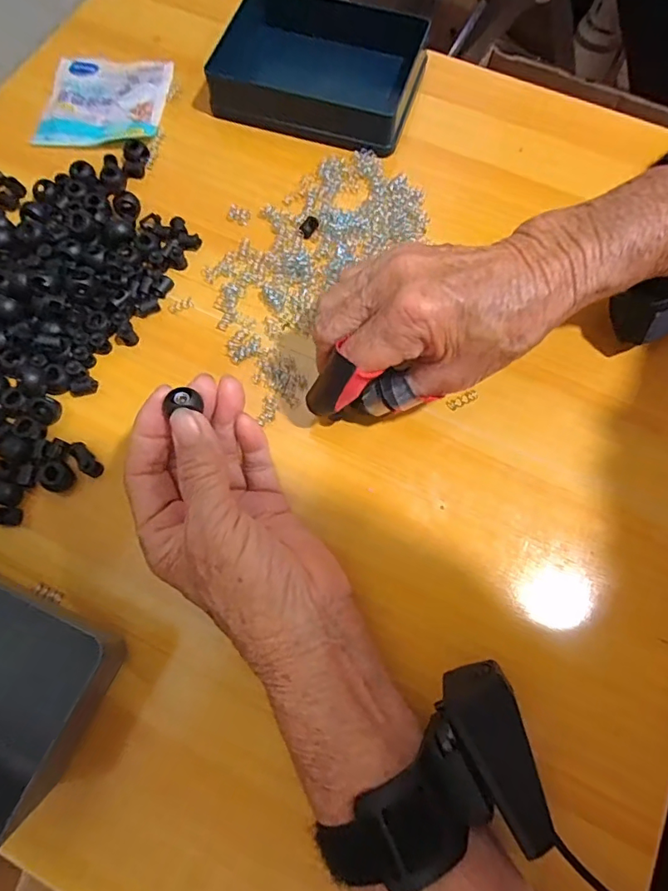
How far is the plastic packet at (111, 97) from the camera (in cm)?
38.0
